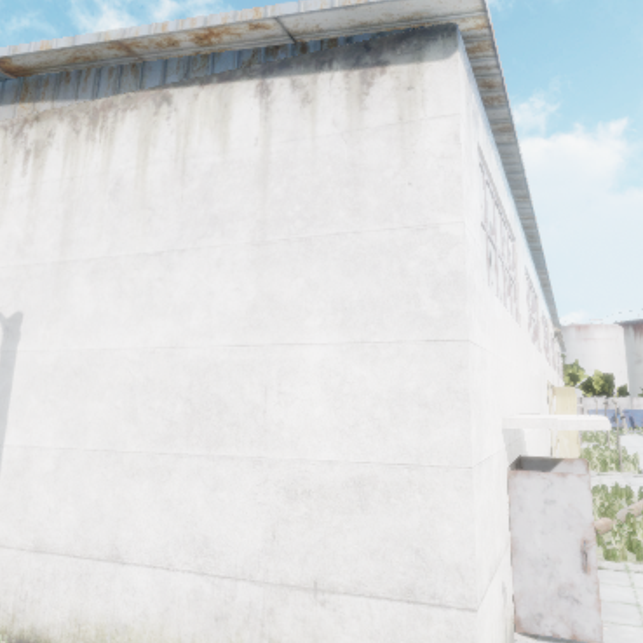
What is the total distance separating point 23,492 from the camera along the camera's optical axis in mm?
8466

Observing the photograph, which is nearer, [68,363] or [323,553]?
[323,553]

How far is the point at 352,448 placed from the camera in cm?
650

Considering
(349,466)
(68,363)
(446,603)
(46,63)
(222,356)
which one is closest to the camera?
(446,603)

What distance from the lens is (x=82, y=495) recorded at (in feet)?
26.3

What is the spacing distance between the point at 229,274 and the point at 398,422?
2.98m

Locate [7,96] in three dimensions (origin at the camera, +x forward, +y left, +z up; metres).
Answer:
(10.03, 5.54, 4.05)

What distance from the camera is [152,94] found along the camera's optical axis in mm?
8590

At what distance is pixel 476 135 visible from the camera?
767cm

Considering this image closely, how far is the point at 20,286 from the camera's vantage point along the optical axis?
30.0 feet

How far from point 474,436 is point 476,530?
0.94 m

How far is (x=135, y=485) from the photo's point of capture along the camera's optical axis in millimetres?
7691

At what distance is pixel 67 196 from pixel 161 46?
278 cm

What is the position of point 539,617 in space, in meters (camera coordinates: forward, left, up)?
(8.20, -3.12, -4.15)

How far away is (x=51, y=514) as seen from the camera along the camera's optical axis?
8197 millimetres

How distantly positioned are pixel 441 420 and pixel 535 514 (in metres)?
3.41

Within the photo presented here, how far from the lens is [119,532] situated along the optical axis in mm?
7688

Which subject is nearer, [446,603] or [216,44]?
[446,603]

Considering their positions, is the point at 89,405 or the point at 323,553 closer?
the point at 323,553

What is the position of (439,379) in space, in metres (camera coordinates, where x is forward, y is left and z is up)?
(6.17, -1.33, -0.61)

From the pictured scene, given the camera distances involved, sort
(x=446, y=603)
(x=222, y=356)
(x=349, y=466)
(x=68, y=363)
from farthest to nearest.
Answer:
(x=68, y=363) → (x=222, y=356) → (x=349, y=466) → (x=446, y=603)

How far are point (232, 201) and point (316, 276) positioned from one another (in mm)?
1736

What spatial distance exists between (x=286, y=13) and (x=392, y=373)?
15.9 ft
